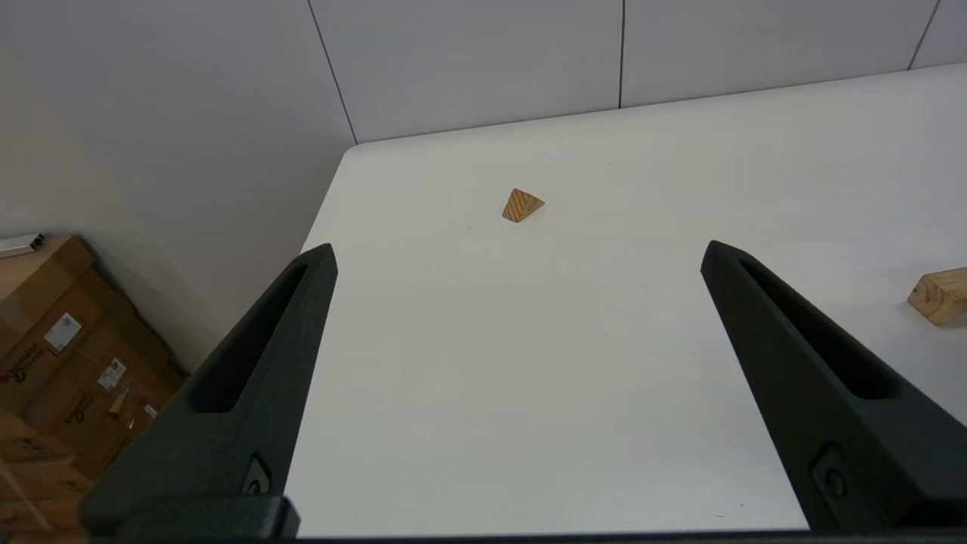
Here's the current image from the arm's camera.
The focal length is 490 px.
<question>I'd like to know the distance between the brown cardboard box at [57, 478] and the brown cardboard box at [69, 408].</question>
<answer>roughly 6.6 inches</answer>
